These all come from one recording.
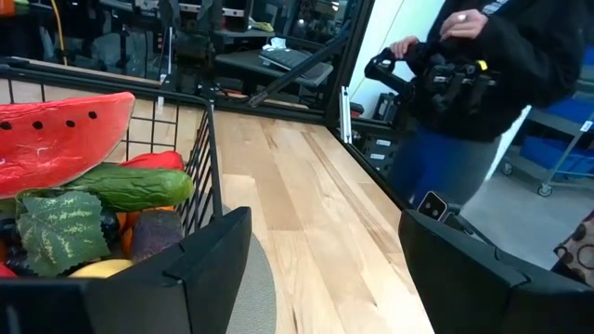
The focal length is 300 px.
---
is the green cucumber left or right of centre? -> Left
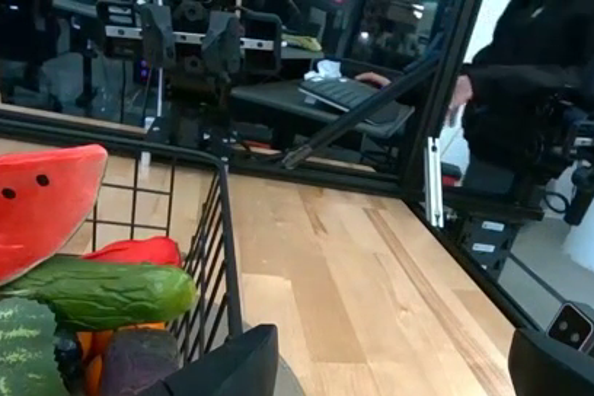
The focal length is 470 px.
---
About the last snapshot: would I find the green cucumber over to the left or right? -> Left
